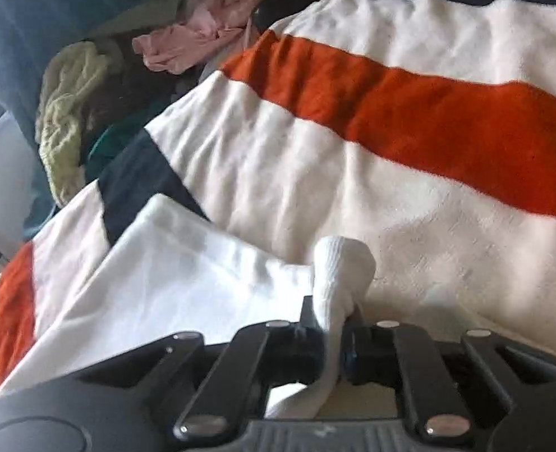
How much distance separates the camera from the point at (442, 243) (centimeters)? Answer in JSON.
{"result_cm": 17.6}

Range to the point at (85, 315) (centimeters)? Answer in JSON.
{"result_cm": 26.5}

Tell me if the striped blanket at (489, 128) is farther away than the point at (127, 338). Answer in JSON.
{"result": false}

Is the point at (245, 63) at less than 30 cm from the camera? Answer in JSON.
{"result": false}

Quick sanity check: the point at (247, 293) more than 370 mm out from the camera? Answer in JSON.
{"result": false}

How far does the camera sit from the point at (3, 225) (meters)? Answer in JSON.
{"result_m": 1.414}

